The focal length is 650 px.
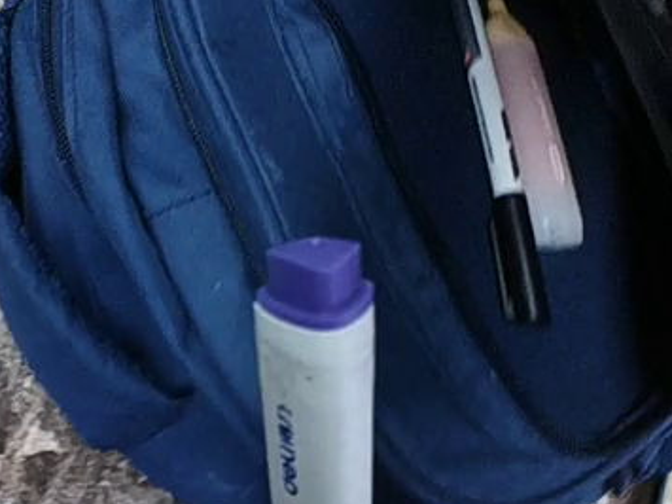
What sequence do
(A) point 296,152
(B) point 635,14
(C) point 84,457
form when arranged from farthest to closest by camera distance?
(C) point 84,457
(A) point 296,152
(B) point 635,14

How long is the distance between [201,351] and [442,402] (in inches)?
2.53

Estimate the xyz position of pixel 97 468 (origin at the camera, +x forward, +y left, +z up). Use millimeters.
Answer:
(245, 99, -88)

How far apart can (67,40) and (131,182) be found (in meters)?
0.048

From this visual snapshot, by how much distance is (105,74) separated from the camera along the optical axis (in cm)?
16.7

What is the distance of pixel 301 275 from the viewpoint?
6.6 cm

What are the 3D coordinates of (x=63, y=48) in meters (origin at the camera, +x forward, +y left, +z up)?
(0.166, 0.076, 0.058)

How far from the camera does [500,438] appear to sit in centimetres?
16.6

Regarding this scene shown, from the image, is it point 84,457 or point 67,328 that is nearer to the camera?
point 67,328

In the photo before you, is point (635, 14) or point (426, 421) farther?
point (426, 421)

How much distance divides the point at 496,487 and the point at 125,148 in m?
0.138

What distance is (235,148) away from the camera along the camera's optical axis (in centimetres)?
15.4

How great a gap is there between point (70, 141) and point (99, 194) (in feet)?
0.061

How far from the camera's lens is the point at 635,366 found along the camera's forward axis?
0.174m

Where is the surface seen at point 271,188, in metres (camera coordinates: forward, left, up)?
(0.155, 0.015, 0.015)

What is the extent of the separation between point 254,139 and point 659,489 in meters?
0.422

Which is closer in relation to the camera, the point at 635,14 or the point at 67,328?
the point at 635,14

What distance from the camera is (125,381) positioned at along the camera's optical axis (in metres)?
0.181

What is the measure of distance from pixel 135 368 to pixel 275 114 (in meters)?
0.085

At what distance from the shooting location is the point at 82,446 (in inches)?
9.55

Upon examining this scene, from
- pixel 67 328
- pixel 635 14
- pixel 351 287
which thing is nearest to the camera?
pixel 351 287

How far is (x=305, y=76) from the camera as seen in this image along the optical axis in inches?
6.20

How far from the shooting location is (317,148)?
157 millimetres
